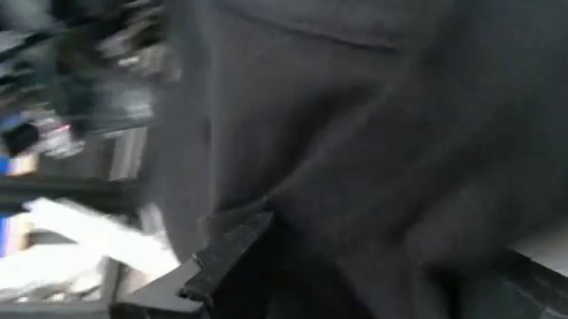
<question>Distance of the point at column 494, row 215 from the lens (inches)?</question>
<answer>about 3.2 in</answer>
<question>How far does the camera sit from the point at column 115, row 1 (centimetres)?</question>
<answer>about 25.0 cm</answer>
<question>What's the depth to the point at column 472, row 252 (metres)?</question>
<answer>about 0.077 m</answer>
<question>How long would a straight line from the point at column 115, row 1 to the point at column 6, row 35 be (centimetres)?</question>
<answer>about 8.0 cm</answer>
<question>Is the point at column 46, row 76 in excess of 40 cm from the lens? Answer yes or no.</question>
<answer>no</answer>
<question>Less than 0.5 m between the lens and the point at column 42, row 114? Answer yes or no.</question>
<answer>yes</answer>
